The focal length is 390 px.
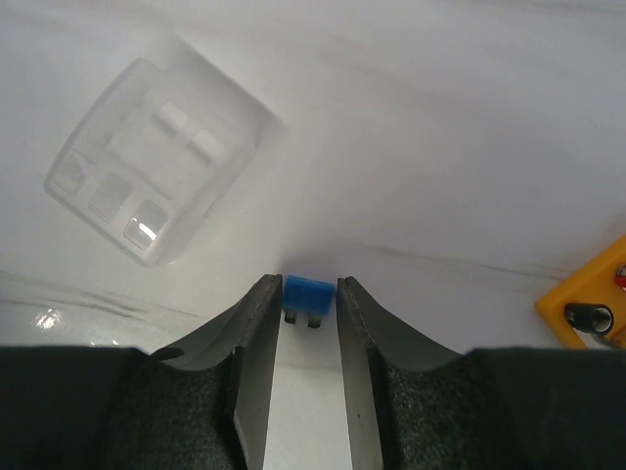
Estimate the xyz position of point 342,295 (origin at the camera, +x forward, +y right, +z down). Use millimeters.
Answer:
(128, 9, 19)

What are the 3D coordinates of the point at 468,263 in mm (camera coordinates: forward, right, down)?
(152, 60, 10)

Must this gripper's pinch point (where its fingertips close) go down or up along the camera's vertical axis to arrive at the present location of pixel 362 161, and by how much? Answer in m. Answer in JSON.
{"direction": "up", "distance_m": 0.048}

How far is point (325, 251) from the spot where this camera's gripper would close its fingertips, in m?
0.016

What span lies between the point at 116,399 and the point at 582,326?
0.156 metres

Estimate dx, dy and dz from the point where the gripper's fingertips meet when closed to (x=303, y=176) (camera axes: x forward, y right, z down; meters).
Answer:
(0.002, 0.001, -0.042)

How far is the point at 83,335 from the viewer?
15.4 centimetres

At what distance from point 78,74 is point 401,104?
0.415ft

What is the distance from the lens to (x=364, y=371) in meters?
0.078

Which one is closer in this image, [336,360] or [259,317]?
[259,317]

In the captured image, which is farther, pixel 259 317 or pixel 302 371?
pixel 302 371

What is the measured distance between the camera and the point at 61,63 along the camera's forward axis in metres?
0.149

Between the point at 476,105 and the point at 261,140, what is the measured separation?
8.5 centimetres

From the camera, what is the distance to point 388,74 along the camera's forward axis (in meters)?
0.148

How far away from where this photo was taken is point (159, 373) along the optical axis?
1.60 inches

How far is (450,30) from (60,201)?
0.523ft

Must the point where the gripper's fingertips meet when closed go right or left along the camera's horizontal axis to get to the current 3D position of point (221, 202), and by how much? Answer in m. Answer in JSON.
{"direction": "left", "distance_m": 0.031}

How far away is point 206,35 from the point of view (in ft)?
0.485

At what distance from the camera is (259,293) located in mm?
120

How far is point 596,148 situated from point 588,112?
0.014 m

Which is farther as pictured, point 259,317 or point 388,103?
point 388,103

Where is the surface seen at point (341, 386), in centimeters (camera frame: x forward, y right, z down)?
(15.5, 1.1, 6.0)

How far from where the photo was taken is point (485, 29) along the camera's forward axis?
146 millimetres

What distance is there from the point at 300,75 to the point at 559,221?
0.117 metres

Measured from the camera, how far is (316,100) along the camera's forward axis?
0.149 metres
